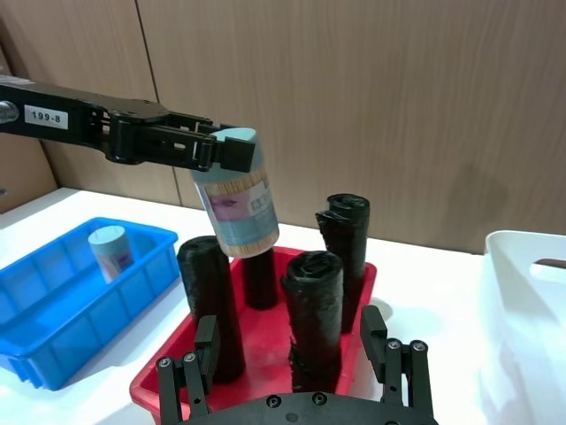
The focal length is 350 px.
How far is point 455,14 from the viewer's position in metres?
0.417

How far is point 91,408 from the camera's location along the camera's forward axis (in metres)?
0.359

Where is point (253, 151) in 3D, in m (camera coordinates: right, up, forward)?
(-0.016, 0.036, 0.206)

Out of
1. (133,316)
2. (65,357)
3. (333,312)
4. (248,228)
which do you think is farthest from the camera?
(133,316)

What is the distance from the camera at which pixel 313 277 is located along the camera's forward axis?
267mm

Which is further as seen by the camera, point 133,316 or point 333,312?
point 133,316

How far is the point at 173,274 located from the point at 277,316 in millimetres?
178

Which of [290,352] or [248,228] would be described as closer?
[248,228]

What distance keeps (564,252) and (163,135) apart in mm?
425

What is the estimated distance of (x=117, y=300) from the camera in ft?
1.407

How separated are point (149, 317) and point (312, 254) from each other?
289mm

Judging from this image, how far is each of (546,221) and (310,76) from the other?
39.5 centimetres

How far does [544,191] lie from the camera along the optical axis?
18.44 inches

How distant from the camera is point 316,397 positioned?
0.115 metres

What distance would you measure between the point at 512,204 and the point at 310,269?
0.381 meters

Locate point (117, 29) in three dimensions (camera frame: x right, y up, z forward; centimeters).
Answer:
(-29.3, 32.7, 61.6)

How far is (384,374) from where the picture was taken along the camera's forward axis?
0.437ft

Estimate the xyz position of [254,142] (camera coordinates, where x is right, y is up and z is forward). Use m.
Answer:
(-0.016, 0.042, 0.208)

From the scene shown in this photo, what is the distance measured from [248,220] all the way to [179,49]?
47.8 cm

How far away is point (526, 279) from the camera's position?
0.402 m

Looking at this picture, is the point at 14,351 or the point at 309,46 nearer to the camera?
the point at 14,351

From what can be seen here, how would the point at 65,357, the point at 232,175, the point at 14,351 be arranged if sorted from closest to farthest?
the point at 232,175 → the point at 14,351 → the point at 65,357

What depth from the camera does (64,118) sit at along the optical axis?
7.37 inches
